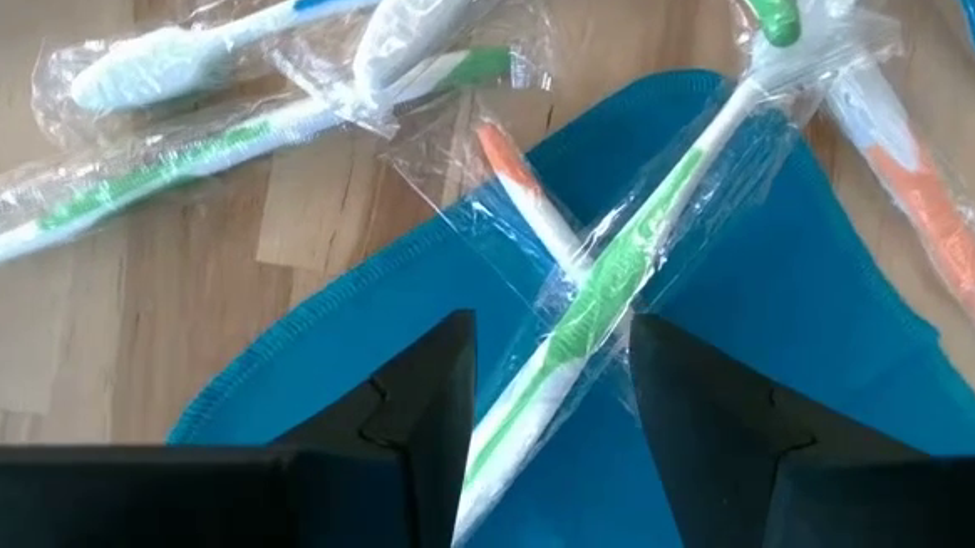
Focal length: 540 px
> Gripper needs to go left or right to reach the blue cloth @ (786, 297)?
right
